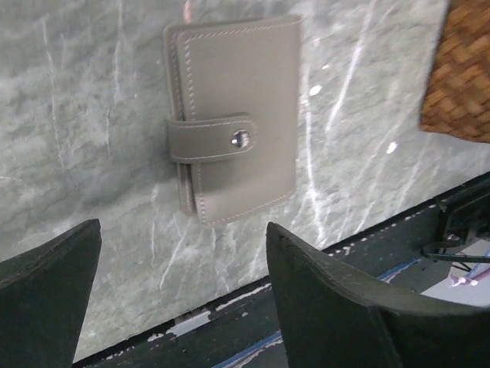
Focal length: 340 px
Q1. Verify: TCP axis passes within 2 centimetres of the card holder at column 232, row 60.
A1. No.

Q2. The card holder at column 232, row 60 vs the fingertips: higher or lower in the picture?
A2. Higher.

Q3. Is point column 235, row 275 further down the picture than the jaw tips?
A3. Yes.

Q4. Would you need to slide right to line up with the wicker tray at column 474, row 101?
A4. Yes.

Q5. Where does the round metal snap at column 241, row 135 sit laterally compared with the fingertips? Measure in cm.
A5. 2.9 centimetres to the right.

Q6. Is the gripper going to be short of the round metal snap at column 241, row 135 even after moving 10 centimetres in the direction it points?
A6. No.

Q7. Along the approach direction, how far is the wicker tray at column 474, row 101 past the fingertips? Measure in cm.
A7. 11.8 centimetres.

